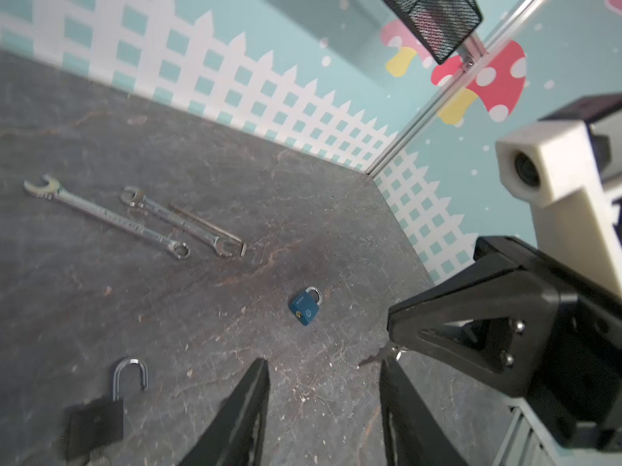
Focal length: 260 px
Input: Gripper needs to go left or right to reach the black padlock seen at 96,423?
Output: Left.
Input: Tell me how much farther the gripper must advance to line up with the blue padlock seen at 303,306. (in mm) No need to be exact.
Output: 230 millimetres.
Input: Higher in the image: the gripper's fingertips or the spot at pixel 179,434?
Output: The gripper's fingertips.
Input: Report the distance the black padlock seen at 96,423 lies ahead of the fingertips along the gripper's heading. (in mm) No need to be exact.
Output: 56 millimetres.
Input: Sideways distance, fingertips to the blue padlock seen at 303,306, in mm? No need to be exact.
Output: Left 24 millimetres.
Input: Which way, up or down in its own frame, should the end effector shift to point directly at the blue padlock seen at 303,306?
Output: Down.
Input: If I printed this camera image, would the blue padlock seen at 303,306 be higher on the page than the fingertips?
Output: Yes.
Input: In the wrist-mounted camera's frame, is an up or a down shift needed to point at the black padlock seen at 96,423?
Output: Down.
